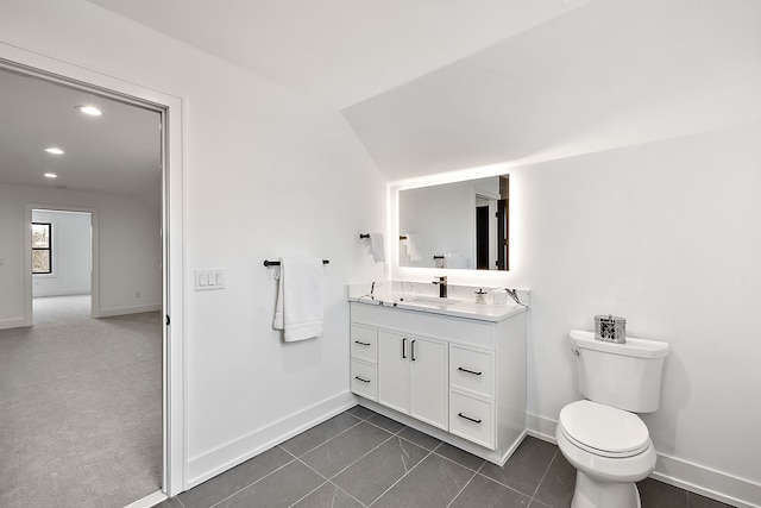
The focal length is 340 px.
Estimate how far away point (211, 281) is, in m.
1.839
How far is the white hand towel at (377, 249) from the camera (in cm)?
278.7
